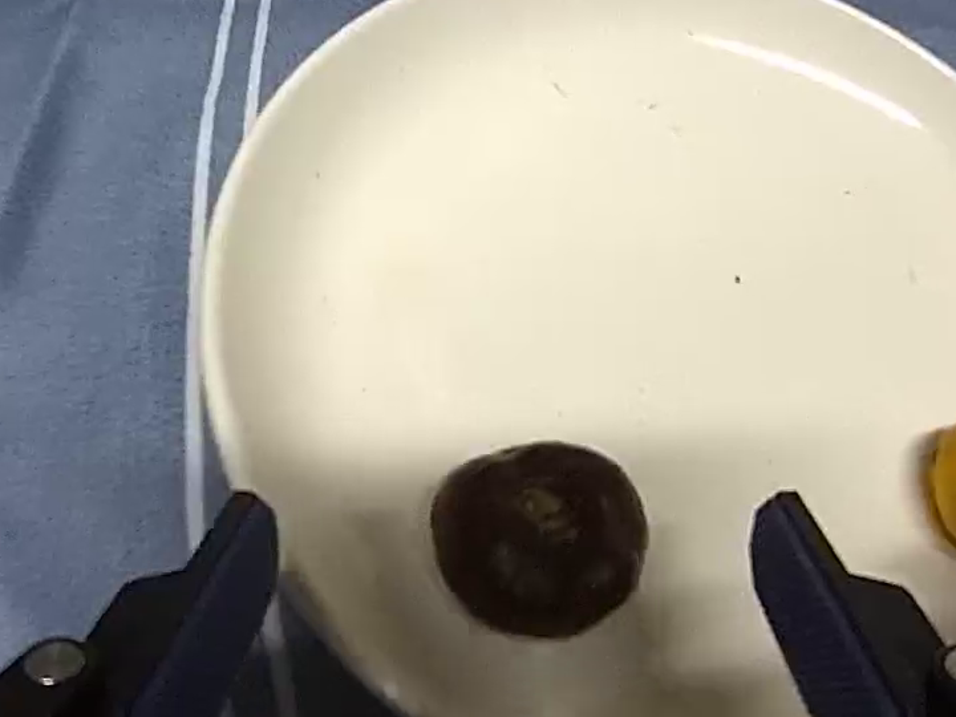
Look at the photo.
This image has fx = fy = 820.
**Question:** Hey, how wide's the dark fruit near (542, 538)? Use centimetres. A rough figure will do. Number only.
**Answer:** 4

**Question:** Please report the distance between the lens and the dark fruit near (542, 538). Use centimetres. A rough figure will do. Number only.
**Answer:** 15

